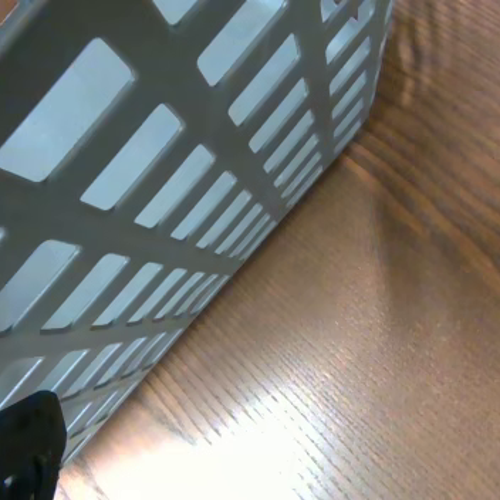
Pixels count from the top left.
would 0.024 metres of forward travel leave the gripper short of the grey basket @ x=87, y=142
=> No
Left or right: where is the grey basket relative to the jaws?
=> Left
wrist view, fingers at the grey basket, up or down?
=> Up
